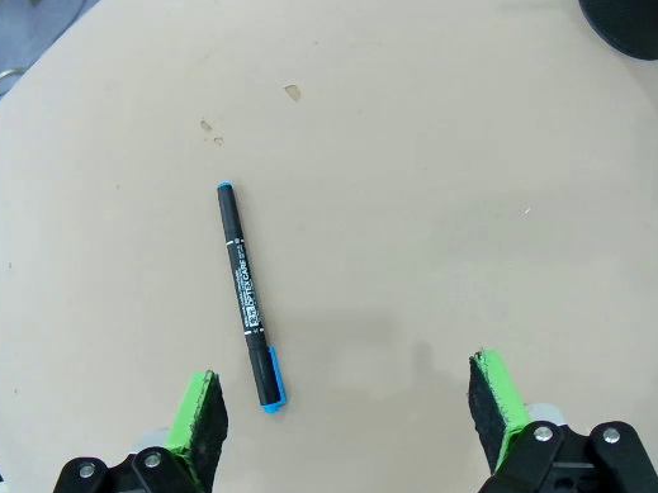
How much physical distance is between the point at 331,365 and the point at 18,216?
25.7 centimetres

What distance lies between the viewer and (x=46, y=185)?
29.0cm

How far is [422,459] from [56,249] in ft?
0.899

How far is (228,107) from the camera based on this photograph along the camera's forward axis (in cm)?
27.2

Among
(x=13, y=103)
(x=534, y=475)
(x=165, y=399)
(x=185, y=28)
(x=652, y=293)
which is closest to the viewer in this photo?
(x=534, y=475)

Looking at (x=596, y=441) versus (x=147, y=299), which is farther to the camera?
(x=147, y=299)

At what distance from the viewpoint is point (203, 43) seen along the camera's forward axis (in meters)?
0.280

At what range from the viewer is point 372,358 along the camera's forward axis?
24.3 centimetres

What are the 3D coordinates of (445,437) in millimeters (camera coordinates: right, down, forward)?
(64, 105, 232)

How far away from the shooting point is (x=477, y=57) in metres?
0.250

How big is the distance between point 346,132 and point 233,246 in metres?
0.091

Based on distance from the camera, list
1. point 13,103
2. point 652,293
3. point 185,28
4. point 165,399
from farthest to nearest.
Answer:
point 13,103
point 185,28
point 165,399
point 652,293

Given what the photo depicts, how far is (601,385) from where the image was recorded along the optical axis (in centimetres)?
22.0

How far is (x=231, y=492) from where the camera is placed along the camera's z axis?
248 mm

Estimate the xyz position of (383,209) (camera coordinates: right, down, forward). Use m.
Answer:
(0.030, -0.020, 0.251)

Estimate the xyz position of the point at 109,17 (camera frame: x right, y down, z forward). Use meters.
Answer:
(-0.170, -0.178, 0.298)

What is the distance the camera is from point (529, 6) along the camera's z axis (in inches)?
9.77

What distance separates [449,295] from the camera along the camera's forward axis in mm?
240

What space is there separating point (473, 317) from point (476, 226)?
0.162 ft

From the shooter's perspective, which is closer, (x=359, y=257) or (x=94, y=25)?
(x=359, y=257)

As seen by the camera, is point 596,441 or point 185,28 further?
point 185,28

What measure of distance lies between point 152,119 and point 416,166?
0.172 m

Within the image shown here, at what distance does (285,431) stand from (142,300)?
0.118 m
